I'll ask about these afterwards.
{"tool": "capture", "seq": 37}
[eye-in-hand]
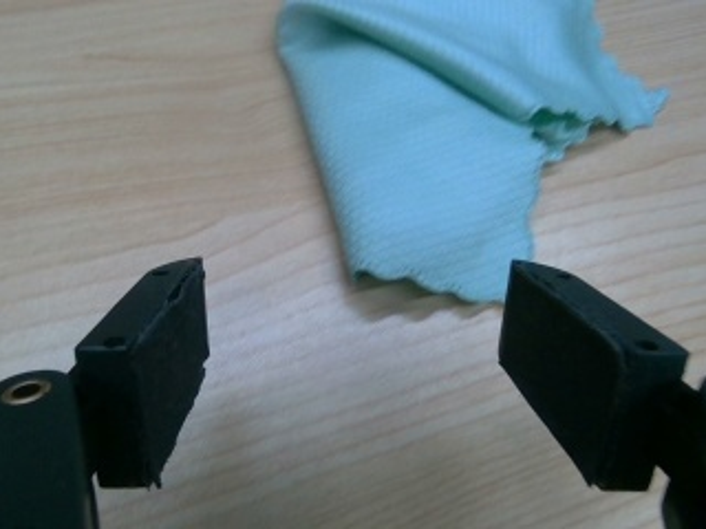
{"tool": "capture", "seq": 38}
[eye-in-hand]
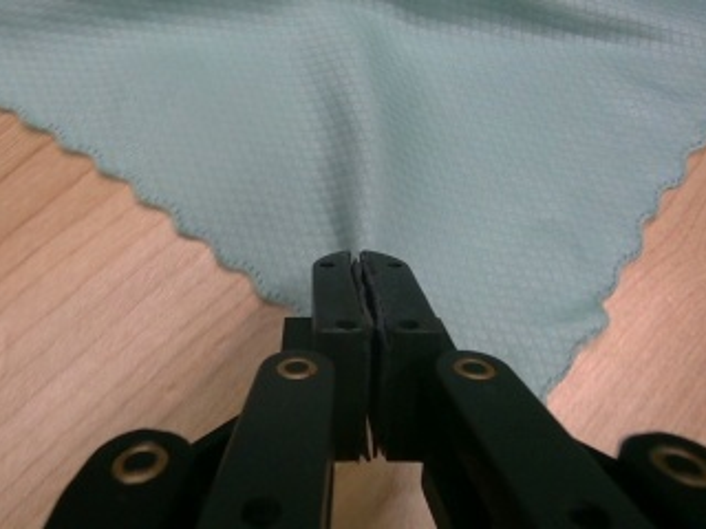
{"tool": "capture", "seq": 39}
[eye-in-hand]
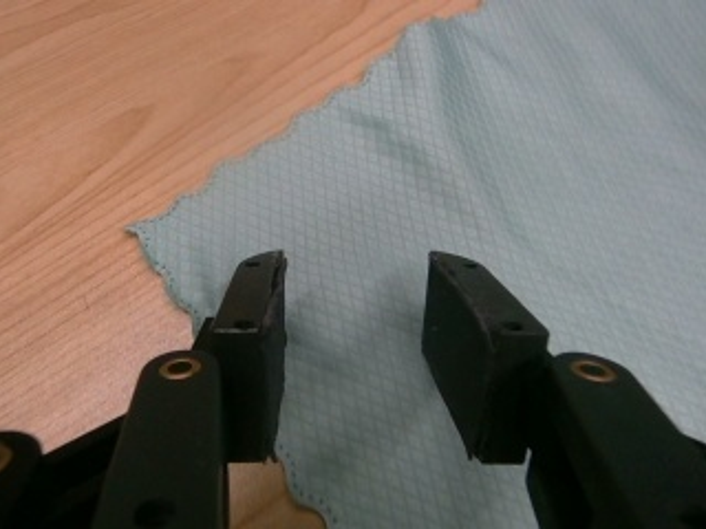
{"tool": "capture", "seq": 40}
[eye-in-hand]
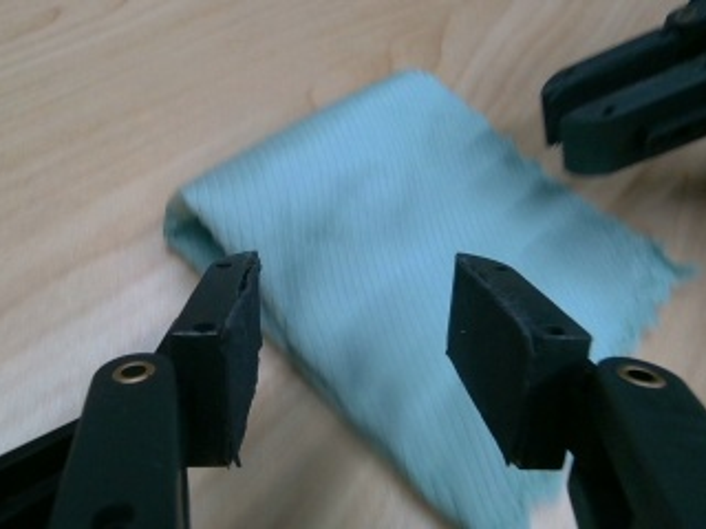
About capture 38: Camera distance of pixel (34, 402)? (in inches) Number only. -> 4.1
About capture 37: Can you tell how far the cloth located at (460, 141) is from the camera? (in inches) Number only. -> 6.2
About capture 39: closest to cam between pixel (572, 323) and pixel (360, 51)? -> pixel (572, 323)
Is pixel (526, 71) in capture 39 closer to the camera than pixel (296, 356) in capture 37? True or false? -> False.
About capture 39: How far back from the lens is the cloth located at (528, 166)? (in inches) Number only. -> 5.4
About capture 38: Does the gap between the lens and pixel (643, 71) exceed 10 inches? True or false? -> False.
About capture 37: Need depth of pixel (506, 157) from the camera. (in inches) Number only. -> 6.1
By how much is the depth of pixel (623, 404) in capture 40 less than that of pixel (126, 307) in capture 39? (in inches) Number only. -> 1.9
